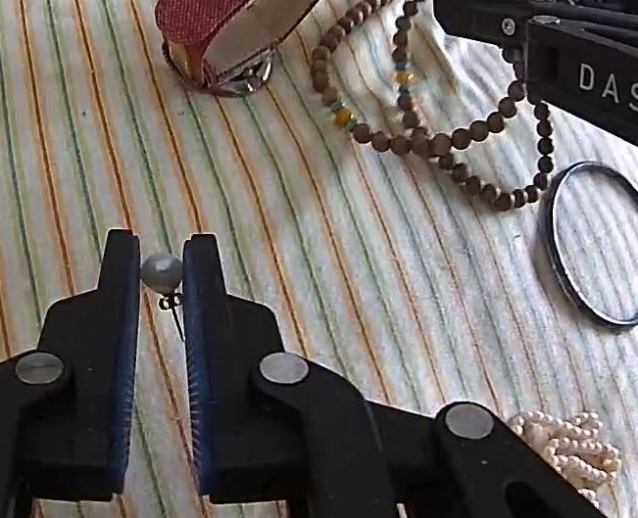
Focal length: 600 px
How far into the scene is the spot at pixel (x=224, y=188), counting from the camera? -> Approximately 17.3cm.
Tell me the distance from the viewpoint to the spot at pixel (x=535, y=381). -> Roughly 19.2cm from the viewpoint.
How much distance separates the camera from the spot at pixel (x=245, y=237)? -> 17.0cm from the camera.
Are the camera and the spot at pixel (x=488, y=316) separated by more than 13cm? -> Yep.
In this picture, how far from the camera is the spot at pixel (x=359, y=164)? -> 19.4cm or so.
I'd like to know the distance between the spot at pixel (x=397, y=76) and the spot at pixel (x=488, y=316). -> The distance is about 9.2cm.
